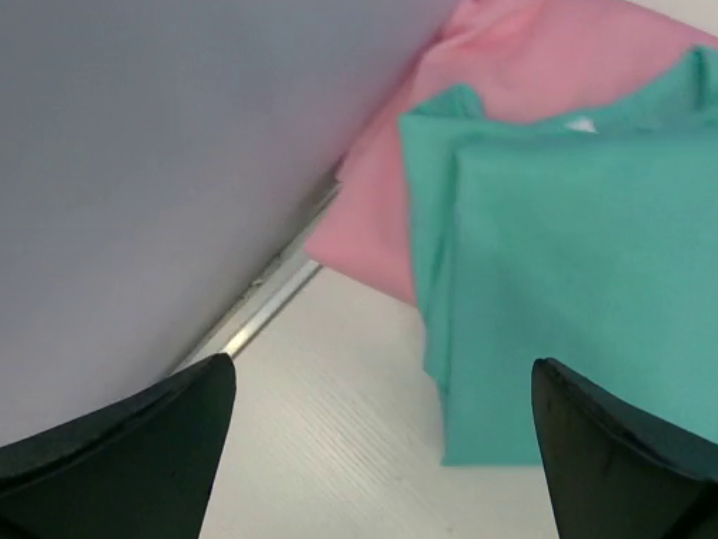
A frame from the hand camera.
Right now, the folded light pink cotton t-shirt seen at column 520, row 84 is 24.4 centimetres from the gripper tips.
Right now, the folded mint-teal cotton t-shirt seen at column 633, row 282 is 21.7 centimetres from the gripper tips.
